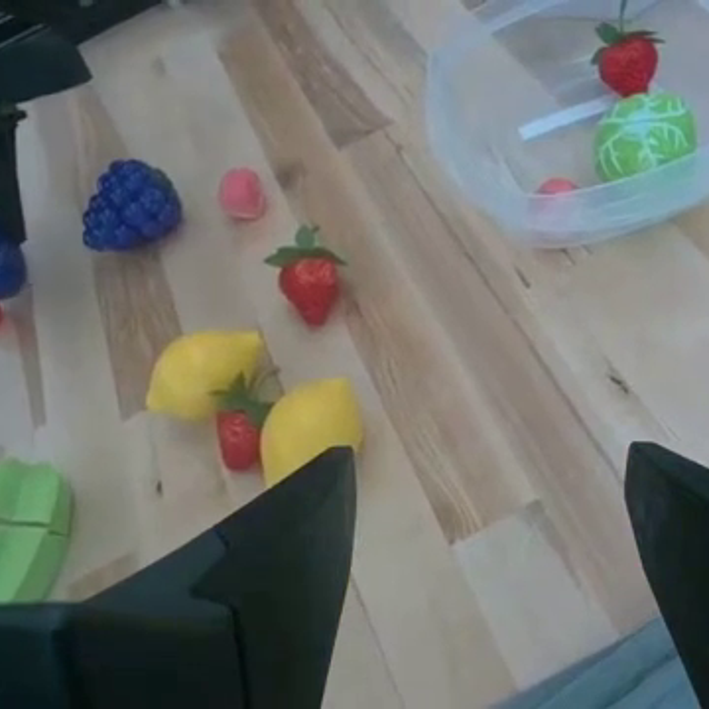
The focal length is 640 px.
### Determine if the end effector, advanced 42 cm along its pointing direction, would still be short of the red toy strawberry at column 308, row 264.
No

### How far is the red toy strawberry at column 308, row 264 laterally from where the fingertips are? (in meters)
Left 0.076 m

